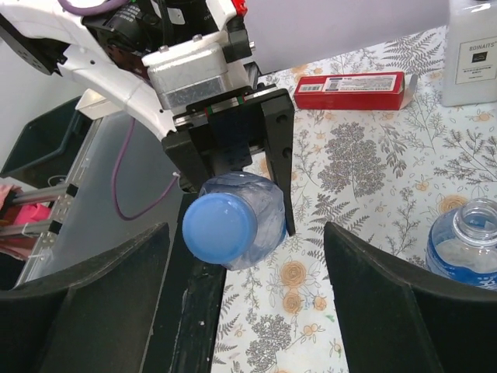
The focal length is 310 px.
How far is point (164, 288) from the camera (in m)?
0.54
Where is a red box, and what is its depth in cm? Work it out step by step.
Position in the image: (375, 91)
Endpoints: (296, 90), (405, 90)
Size in pixels = 405 - 296 = 109 px
True size: about 19.1 cm
Distance = focal length * true size / size in pixels = 310 * 19.1 / 109 = 54.3 cm
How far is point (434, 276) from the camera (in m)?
0.08
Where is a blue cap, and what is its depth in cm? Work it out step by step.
Position in the image: (220, 221)
Endpoints: (182, 228), (256, 228)
Size in pixels = 256 - 182 = 74 px
True size: about 3.4 cm
Distance = focal length * true size / size in pixels = 310 * 3.4 / 74 = 14.2 cm
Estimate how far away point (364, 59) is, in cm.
60.9
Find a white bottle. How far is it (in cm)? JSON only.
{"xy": [470, 74], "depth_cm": 41.8}
